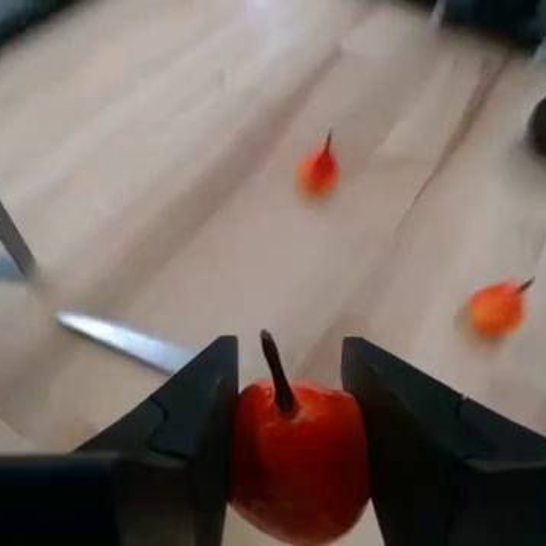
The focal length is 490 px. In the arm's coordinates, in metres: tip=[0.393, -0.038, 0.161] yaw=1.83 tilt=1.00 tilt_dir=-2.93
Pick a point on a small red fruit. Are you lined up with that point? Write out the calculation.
Small red fruit: at (293, 454)
Where the gripper would land if it went straight down: (242, 519)
Gap right in the image ≈ -0.003 m
Gap up in the image ≈ -0.024 m (measured in the arm's xy plane; from this camera angle, the point appears above the landing spot)
Image right, in the arm's axes = (cos(yaw), sin(yaw)) = (cos(1.83), sin(1.83)) = (-0.256, 0.967)
Image up, in the arm's axes = (-sin(yaw), cos(yaw)) = (-0.967, -0.256)
Move = gap right × image right + gap up × image up = -0.003 × (-0.256, 0.967) + (-0.024) × (-0.967, -0.256) = (0.024, 0.003) m
New position = tip + move = (0.393, -0.038) + (0.024, 0.003) = (0.417, -0.035) m
Length of the move = √(0.024² + 0.003²) = 0.024 m
Lined up (within 0.02 m)? 0.024 ≥ 0.02, so no
